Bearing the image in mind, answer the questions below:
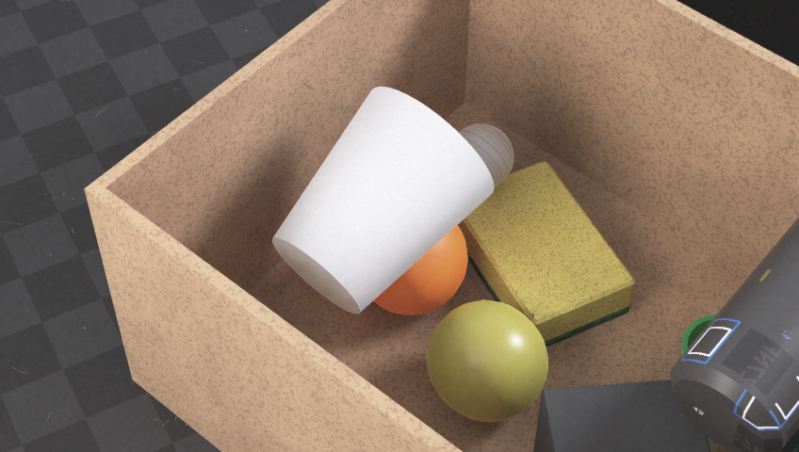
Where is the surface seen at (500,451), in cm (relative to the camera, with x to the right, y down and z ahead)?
(5.6, 12.5, 83.2)

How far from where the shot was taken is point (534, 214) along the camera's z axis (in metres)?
0.898

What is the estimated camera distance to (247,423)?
779mm

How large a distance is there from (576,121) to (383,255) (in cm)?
20.9

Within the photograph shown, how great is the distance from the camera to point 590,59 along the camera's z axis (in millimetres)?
884

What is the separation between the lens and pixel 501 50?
0.937m

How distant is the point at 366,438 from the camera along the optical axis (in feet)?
2.242

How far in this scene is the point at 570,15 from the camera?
87.2 cm

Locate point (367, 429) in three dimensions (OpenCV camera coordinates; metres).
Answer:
(-0.014, 0.092, 0.677)

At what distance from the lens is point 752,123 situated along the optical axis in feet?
2.704

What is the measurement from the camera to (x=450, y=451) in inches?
25.23

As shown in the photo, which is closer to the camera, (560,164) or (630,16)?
(630,16)

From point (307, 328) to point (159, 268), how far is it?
17.1cm

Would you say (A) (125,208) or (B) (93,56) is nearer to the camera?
(A) (125,208)

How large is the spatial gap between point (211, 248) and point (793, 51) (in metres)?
0.852

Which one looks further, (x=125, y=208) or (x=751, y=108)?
(x=751, y=108)

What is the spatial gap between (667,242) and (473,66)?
6.62 inches

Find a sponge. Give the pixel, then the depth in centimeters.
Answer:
[546,255], 87.8 centimeters
